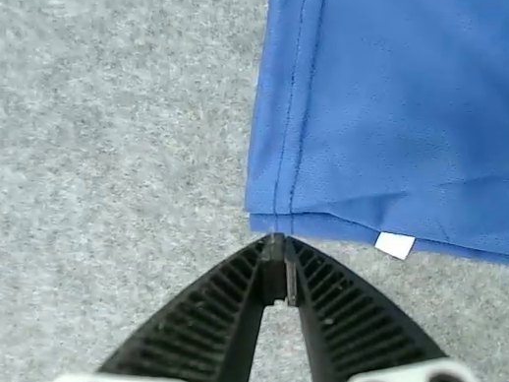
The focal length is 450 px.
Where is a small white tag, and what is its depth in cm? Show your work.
Position in the image: (395, 246)
Opposite edges: (377, 238), (410, 249)
Size in pixels = sqrt((410 - 377)^2 + (249 - 238)^2) = 35 px
True size: about 1.5 cm
Depth = focal length * true size / size in pixels = 450 * 1.5 / 35 = 19.3 cm
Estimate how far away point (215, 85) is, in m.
0.186
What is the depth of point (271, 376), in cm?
21.9
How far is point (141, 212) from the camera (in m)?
0.202
